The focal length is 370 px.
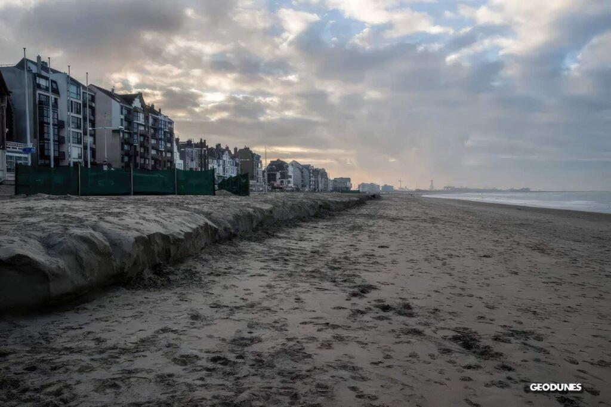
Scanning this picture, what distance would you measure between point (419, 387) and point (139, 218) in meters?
4.92

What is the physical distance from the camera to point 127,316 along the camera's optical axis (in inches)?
152

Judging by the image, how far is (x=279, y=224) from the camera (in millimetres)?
12766

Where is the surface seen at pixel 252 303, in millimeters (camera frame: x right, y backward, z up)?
(-632, -4430, -1182)

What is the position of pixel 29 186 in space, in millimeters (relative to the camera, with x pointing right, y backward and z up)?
(-11407, -15477, 703)

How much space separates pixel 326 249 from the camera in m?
8.59

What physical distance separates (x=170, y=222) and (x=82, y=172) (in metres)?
13.1

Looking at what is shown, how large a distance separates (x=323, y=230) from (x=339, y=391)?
1019cm

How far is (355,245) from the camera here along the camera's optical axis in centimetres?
931

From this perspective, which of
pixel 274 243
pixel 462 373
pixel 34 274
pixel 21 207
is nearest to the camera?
pixel 462 373

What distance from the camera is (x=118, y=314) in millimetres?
3898

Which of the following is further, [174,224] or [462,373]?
[174,224]

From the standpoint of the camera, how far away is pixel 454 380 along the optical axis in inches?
107

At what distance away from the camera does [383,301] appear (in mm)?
4660

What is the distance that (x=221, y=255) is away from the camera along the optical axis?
7.02 m

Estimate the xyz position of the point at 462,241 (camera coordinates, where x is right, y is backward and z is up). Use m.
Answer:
(4.55, -10.84, -1.10)

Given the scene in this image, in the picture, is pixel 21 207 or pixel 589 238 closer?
pixel 21 207

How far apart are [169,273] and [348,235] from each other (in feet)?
22.3

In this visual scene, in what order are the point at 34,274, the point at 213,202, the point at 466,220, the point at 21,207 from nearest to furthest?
the point at 34,274, the point at 21,207, the point at 213,202, the point at 466,220

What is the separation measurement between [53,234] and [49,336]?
146cm

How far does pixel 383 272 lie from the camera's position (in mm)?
6336

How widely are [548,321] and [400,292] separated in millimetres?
1700
